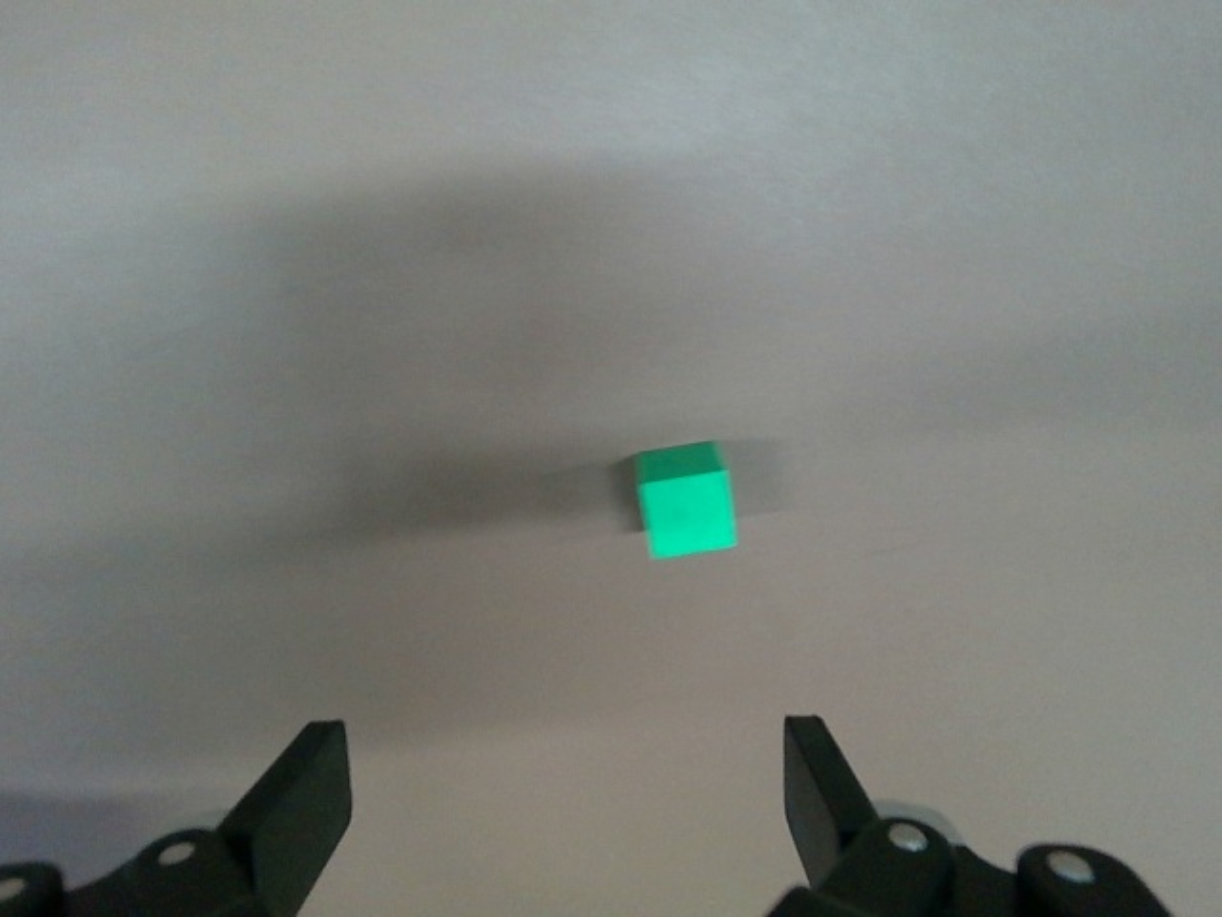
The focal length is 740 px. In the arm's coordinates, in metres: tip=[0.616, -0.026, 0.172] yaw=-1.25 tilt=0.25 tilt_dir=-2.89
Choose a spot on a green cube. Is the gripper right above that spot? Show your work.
Green cube: at (682, 501)
Where the gripper would land: (593, 452)
Error right in the image ≈ 0.038 m
Error up in the image ≈ -0.010 m
Image right, in the arm's axes = (cos(yaw), sin(yaw)) = (cos(-1.25), sin(-1.25)) = (0.315, -0.949)
Image up, in the arm's axes = (-sin(yaw), cos(yaw)) = (0.949, 0.315)
Move = error right * image right + error up * image up = 0.038 * (0.315, -0.949) + (-0.010) * (0.949, 0.315) = (0.002, -0.039) m
New position = tip + move = (0.616, -0.026) + (0.002, -0.039) = (0.618, -0.065) m
Distance to move = sqrt(0.002^2 + (-0.039)^2) = 0.039 m
Lined up (within 0.02 m)? 0.039 >= 0.02, so no
